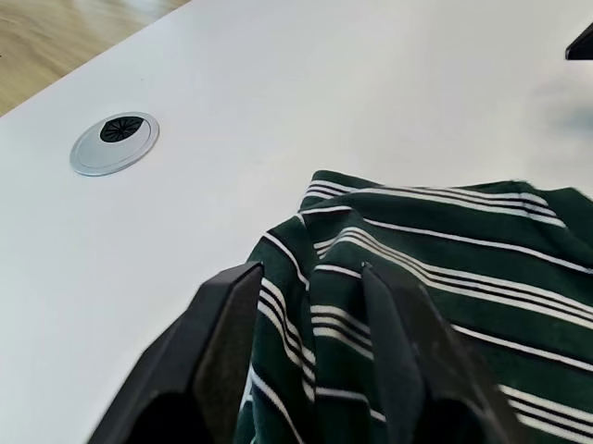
Of the point at (411, 321) and the point at (473, 192), the lower depth value goes to the point at (411, 321).
The point at (390, 253) has a depth from the camera of 116 mm.
The point at (568, 380) sits 87 mm from the camera.
In this photo, of the point at (435, 248) and the point at (516, 400), the more distant one is the point at (435, 248).
Looking through the camera, the point at (432, 242) is about 118 mm away.
